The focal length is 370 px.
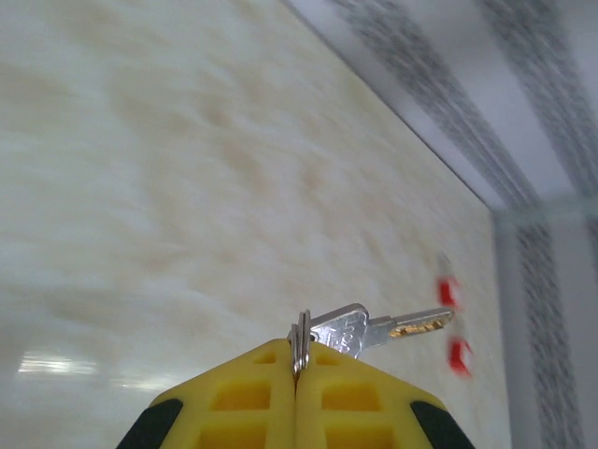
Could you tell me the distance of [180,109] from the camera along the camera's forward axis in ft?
1.023

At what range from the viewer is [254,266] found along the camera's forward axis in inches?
13.28

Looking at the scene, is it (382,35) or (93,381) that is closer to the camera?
(93,381)

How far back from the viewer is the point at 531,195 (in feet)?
2.680

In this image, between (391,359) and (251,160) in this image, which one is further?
(391,359)

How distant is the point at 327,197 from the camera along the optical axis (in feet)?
1.422

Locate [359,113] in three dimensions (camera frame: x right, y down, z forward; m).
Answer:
(0.095, -0.162, 0.523)

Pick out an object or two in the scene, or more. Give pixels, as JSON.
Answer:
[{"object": "silver key", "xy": [374, 329]}, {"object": "metal ring", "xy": [301, 341]}]

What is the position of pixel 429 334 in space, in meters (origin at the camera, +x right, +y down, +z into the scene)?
(0.204, 0.160, 0.548)

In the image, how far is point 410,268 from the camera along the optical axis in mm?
545

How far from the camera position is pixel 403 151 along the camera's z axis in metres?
0.601

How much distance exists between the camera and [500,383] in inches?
28.27

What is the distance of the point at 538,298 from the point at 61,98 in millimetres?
923

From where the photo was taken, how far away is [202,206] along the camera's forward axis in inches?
12.17

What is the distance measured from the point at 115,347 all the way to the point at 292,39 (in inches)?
15.22

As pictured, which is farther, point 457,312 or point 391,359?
point 457,312

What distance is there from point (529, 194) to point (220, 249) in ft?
2.541

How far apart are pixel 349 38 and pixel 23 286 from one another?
465 millimetres
